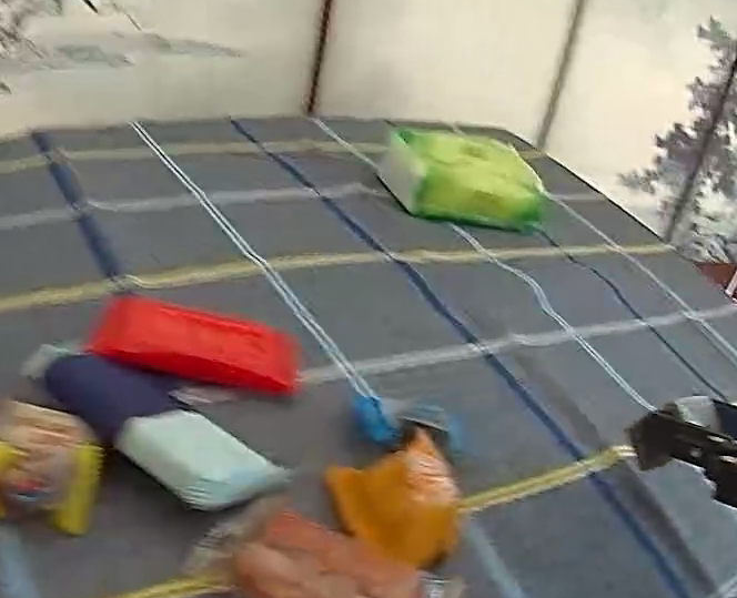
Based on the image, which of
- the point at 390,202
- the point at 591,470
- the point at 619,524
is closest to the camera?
the point at 619,524

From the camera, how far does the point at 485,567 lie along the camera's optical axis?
0.989 ft

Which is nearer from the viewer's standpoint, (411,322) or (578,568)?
(578,568)

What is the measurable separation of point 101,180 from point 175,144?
0.372ft

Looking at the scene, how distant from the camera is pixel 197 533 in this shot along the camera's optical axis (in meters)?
0.27

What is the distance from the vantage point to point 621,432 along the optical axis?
0.42m

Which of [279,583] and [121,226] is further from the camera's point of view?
[121,226]

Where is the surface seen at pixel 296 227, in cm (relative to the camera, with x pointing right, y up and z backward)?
(-5.3, 5.5, -52.6)

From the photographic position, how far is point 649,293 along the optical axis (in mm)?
625

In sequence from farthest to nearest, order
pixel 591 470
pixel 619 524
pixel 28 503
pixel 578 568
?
pixel 591 470 > pixel 619 524 > pixel 578 568 > pixel 28 503

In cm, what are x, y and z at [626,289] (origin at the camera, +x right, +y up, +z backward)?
(24.3, 2.0, -61.2)

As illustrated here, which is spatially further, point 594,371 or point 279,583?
point 594,371

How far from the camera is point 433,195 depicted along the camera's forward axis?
1.927 ft

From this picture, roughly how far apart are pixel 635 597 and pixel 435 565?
115 millimetres

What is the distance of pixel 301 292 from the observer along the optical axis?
0.45 meters

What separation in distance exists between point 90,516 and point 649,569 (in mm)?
289

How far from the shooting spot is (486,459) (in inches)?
14.32

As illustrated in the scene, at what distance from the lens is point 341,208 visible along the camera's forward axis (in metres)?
0.58

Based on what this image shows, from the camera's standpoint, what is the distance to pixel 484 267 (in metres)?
0.55

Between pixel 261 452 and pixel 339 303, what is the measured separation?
0.15 metres

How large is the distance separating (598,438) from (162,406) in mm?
267

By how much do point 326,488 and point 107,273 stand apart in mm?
210

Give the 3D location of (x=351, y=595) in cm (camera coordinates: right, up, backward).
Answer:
(-0.4, -11.2, -24.5)
